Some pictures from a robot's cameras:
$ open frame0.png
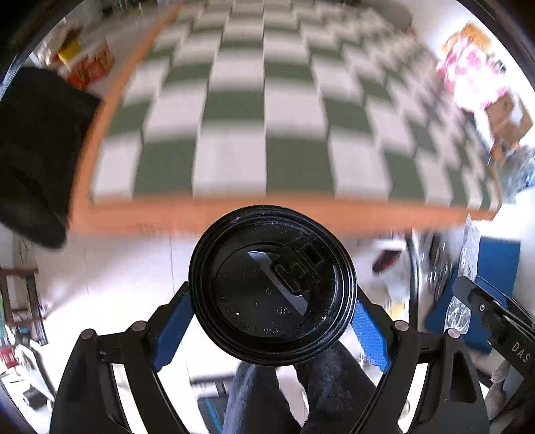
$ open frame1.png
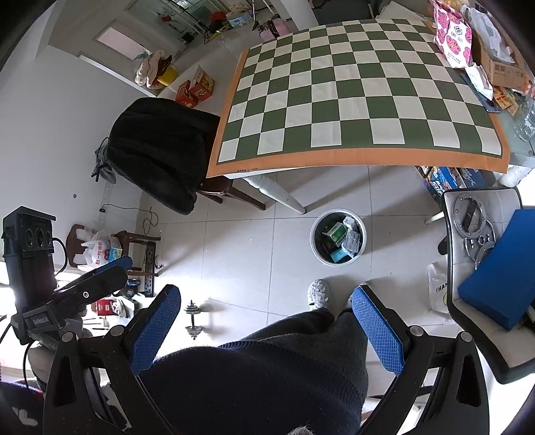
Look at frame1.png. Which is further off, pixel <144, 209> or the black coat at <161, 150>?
I'd go with pixel <144, 209>.
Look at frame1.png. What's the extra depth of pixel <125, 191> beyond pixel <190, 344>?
by 43.3 cm
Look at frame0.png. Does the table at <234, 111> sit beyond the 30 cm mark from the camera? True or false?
False.
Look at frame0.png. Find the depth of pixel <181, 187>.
It's 18.7 cm away.
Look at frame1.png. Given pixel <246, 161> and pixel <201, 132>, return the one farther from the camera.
It would be pixel <201, 132>.
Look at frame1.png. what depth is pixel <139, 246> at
Its depth is about 204.3 cm.
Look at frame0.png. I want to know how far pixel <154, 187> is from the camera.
Around 18.3 cm.
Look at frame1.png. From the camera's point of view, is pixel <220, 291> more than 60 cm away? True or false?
True.
